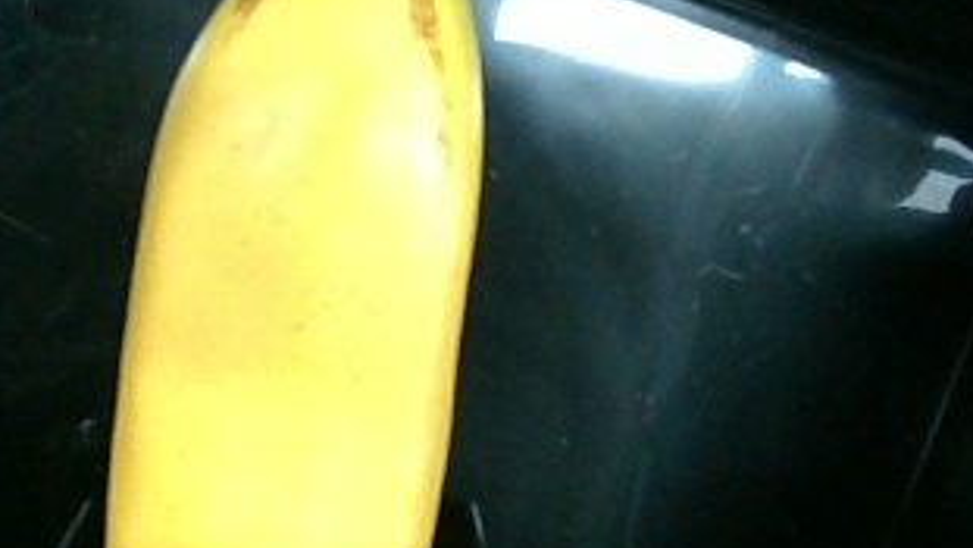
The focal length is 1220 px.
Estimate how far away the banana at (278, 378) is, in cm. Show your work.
Real size ~ 3.6 cm
Edges: (124, 362), (451, 396)
Size in the image = sqrt((451 - 124)**2 + (396 - 362)**2) = 329 px
Distance = focal length * real size / size in the image = 1220 * 3.6 / 329 = 13.3 cm
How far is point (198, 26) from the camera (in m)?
0.208
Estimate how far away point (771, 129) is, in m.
0.219
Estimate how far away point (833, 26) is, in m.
0.211
